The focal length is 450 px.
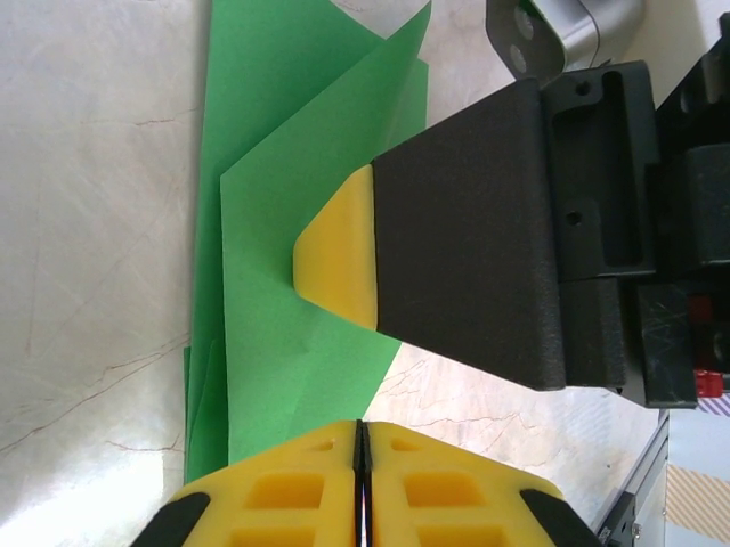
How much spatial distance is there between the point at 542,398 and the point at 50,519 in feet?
0.88

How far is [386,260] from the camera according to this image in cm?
9.1

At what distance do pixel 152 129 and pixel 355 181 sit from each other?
0.169 feet

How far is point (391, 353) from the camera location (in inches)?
6.70

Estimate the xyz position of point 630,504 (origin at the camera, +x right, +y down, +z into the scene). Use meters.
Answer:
(0.274, 0.231, 0.446)

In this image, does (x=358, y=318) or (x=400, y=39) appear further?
(x=400, y=39)

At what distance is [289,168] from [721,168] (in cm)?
10.1

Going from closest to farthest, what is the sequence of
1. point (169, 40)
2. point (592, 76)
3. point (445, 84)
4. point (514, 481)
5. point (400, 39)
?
point (514, 481)
point (592, 76)
point (169, 40)
point (400, 39)
point (445, 84)

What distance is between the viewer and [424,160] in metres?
0.09

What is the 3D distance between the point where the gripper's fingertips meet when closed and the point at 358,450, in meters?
0.02

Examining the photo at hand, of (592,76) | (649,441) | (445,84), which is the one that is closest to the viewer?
(592,76)

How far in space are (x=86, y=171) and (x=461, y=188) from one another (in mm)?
80

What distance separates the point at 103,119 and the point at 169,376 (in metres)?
0.06

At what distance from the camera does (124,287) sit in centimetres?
10.3

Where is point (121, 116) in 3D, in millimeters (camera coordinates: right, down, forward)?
(-54, -36, 101)

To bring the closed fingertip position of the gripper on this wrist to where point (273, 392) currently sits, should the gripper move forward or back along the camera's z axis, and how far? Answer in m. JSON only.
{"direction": "forward", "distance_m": 0.041}

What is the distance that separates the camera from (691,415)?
1.951 ft

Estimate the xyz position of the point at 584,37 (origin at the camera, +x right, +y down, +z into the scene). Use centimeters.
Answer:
(5.6, -5.9, 11.0)

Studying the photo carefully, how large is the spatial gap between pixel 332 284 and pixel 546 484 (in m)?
0.06

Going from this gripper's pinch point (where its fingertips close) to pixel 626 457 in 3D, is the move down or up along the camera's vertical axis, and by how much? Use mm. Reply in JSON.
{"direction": "down", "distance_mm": 155}

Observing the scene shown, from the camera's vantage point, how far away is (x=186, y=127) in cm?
11.1

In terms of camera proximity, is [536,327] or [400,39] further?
[400,39]

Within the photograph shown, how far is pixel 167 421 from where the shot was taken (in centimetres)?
11.2

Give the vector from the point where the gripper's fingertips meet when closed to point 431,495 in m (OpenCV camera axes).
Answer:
(0.011, 0.000, -0.021)

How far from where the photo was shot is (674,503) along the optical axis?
23.96 inches

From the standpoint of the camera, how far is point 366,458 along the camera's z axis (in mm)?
74

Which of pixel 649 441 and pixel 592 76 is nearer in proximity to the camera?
pixel 592 76
